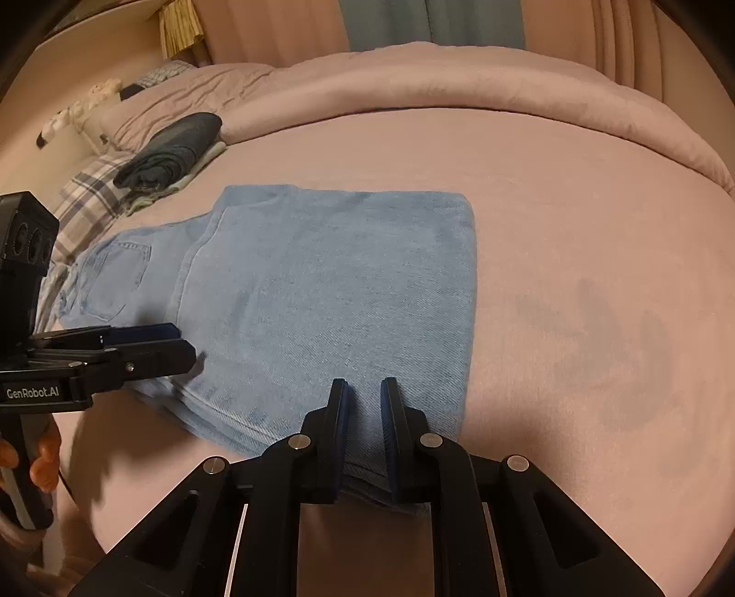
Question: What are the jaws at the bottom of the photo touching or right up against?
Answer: Folded blue jeans

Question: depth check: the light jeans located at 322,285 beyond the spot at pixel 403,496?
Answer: Yes

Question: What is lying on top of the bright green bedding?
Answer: The bedding is pink, not green.

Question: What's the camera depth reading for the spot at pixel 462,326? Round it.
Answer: 13 cm

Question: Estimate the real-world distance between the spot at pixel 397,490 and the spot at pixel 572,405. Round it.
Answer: 9 cm

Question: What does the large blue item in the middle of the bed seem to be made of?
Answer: It seems to be made of denim.

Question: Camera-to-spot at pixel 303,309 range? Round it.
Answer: 15 cm

